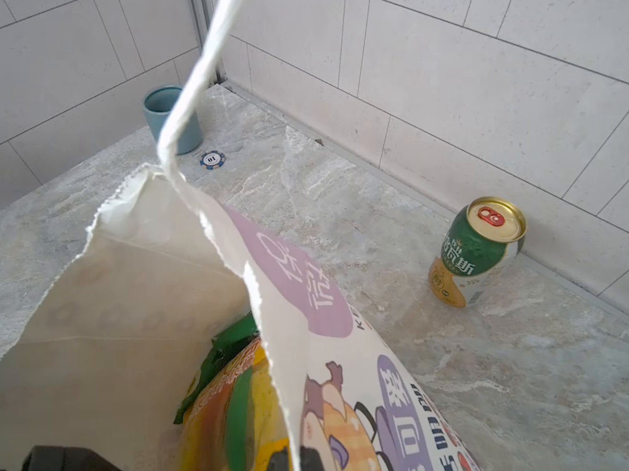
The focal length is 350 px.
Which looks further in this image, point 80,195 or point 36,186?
point 36,186

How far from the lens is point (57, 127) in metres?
0.580

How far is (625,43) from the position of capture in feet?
1.078

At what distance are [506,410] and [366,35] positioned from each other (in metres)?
0.445

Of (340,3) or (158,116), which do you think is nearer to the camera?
(340,3)

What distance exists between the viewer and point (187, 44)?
688 mm

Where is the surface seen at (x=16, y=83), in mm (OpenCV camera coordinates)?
(-441, -208, 517)

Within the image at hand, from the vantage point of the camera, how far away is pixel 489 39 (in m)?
0.394

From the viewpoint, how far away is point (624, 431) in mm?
341

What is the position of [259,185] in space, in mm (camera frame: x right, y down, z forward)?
(-87, -67, 537)

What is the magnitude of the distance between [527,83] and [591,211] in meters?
0.151

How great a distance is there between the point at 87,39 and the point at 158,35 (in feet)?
0.388

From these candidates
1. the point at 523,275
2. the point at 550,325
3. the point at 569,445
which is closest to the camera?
the point at 569,445

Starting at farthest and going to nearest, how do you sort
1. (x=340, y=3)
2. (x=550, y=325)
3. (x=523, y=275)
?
1. (x=340, y=3)
2. (x=523, y=275)
3. (x=550, y=325)

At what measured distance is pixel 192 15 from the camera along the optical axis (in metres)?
0.670

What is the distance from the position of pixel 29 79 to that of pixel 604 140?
0.740 meters

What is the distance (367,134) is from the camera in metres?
0.570

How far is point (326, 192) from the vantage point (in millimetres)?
530

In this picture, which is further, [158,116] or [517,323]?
[158,116]

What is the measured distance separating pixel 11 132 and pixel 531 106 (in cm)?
71.3

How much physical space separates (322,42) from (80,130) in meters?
0.434

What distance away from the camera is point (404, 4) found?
1.418 ft

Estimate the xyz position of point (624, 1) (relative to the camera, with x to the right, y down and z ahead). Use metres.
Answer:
(0.247, -0.173, 0.317)
